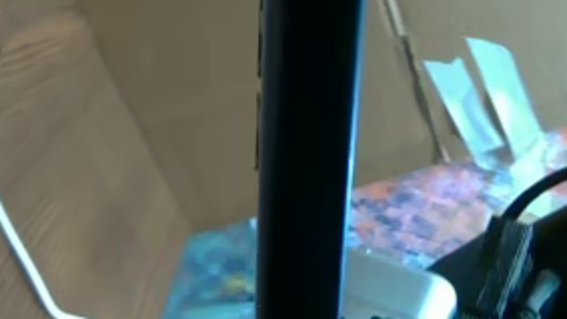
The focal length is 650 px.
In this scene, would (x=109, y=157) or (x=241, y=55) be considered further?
(x=241, y=55)

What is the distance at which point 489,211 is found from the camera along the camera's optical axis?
107.8 cm

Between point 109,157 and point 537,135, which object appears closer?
point 109,157

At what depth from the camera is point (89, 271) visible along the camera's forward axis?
77.8 cm

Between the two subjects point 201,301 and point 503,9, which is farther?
point 201,301

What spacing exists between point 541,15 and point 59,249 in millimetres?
734

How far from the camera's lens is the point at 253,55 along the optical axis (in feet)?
3.257

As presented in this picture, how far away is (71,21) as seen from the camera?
3.036 ft

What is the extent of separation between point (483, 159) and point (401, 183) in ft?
0.440

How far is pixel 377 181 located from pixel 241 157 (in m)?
0.227

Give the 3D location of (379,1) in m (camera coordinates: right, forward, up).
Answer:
(0.139, 0.951, 0.231)

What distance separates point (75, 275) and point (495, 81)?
2.173 ft

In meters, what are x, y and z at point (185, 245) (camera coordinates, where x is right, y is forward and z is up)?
(-0.164, 1.084, -0.143)

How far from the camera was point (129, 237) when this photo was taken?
2.950 ft

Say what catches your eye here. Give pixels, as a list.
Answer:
- phone (311, 83)

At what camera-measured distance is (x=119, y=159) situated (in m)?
0.944

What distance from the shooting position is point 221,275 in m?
1.185

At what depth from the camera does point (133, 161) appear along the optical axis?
0.988 meters
